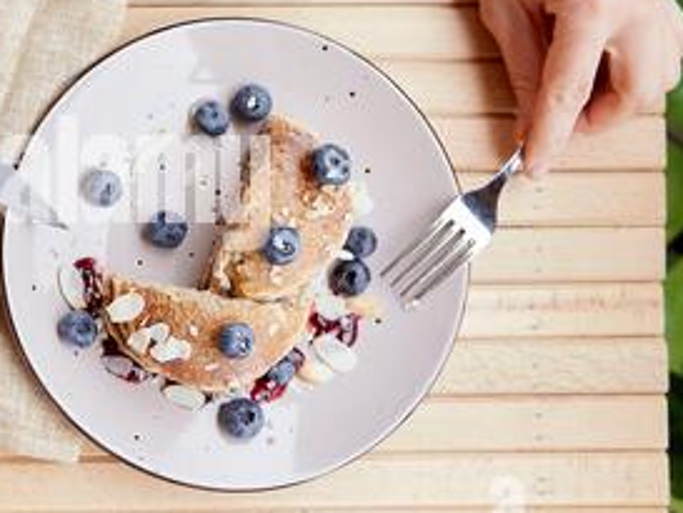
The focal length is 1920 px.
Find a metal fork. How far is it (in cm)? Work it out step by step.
Pixel: (451, 238)
Edges: (399, 294), (521, 148)
Apparent size = √((521 − 399)² + (294 − 148)²) = 190 px
Actual size ≈ 8.3 cm
Depth = focal length × actual size / apparent size = 1920 × 8.3 / 190 = 83.9 cm
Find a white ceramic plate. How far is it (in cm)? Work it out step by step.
Pixel: (133, 148)
Edges: (183, 28), (273, 484)
Apparent size = √((273 − 183)² + (484 − 28)²) = 465 px
Actual size ≈ 20.4 cm
Depth = focal length × actual size / apparent size = 1920 × 20.4 / 465 = 84.2 cm
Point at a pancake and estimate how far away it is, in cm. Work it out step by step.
Pixel: (196, 331)
Edges: (103, 321), (296, 341)
Apparent size = √((296 − 103)² + (341 − 321)²) = 194 px
Actual size ≈ 8.2 cm
Depth = focal length × actual size / apparent size = 1920 × 8.2 / 194 = 81.2 cm
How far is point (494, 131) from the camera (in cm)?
86.0
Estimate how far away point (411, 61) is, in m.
0.86
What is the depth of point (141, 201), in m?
0.85
